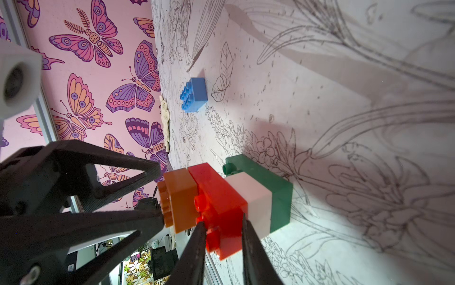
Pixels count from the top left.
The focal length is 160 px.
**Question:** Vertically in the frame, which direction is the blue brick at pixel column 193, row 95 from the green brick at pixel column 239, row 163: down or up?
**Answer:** up

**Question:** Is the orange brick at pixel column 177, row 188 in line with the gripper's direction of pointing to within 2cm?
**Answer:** no

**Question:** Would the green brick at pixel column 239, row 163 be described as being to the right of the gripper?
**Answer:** yes

